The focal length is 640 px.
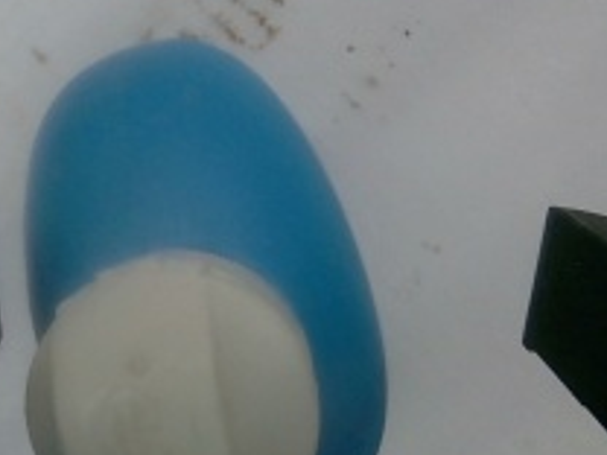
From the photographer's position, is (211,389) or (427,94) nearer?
(211,389)

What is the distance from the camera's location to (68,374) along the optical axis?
0.061 m

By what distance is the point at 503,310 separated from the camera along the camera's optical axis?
0.260 metres

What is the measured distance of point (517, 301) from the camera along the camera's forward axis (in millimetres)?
260

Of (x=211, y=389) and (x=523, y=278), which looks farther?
(x=523, y=278)

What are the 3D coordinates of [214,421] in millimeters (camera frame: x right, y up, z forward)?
(-9, -19, 60)

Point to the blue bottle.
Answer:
(208,243)

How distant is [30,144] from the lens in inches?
9.72

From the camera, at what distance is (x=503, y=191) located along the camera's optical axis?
0.838ft

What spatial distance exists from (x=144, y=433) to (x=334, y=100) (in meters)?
0.204

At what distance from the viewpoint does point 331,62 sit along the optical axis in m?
0.248

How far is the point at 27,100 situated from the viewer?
0.245 m

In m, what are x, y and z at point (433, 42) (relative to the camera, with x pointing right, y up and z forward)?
(0.048, 0.070, 0.248)

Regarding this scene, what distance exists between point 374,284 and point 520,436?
3.24 inches

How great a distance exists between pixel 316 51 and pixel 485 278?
109 mm

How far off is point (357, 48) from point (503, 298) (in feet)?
0.367

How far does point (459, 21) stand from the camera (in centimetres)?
24.8

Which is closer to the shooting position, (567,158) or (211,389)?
(211,389)
